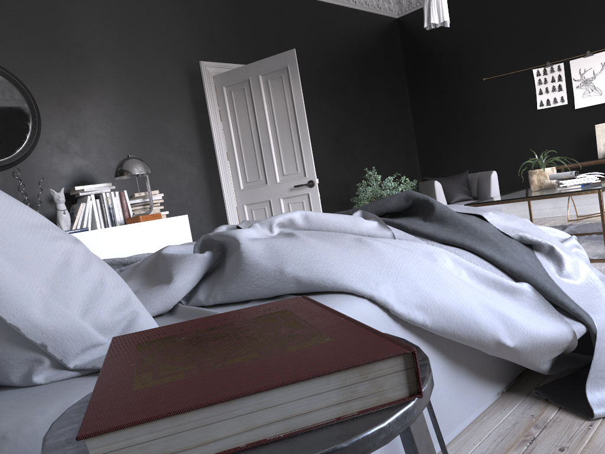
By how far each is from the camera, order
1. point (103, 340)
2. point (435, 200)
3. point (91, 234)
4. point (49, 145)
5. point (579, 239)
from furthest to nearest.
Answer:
point (579, 239), point (49, 145), point (91, 234), point (435, 200), point (103, 340)

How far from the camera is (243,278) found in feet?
4.84

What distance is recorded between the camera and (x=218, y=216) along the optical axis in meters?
5.83

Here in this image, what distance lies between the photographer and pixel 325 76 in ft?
23.9

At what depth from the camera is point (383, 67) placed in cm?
830

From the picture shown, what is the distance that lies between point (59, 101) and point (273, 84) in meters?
2.11

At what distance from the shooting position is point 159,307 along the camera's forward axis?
4.92ft

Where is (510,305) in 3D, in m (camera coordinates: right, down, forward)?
(0.66, 0.22, 1.66)

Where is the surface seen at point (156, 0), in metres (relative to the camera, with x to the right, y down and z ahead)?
(-1.52, -2.47, 5.45)

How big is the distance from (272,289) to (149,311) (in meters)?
0.36

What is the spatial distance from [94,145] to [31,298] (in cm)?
427

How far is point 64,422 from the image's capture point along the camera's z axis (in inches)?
21.3

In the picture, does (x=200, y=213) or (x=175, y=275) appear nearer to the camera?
(x=175, y=275)

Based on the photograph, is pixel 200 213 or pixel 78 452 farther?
pixel 200 213

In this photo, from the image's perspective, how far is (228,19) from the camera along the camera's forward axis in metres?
6.12

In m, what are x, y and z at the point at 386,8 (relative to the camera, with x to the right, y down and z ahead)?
(1.35, -3.66, 8.37)

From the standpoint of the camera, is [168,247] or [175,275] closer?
[175,275]

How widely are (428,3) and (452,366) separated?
272 centimetres

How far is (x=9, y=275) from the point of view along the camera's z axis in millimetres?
948

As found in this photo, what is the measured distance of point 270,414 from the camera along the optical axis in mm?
419

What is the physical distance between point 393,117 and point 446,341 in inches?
281

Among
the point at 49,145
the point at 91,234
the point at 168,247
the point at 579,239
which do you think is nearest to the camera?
the point at 168,247

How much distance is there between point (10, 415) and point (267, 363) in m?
0.63
